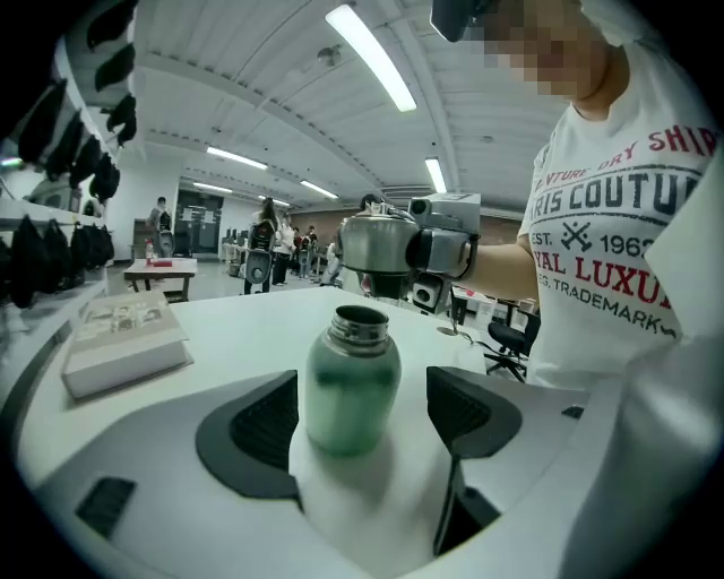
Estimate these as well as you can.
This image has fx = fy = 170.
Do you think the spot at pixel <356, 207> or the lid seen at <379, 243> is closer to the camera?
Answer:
lid seen at <379, 243>
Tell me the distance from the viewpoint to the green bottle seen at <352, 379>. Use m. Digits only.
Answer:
0.106
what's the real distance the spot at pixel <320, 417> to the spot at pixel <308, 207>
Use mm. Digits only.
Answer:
5873
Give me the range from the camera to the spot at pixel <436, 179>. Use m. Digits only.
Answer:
2.614
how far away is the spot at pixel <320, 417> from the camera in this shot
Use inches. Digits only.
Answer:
4.5
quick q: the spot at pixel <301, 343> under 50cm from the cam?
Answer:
yes
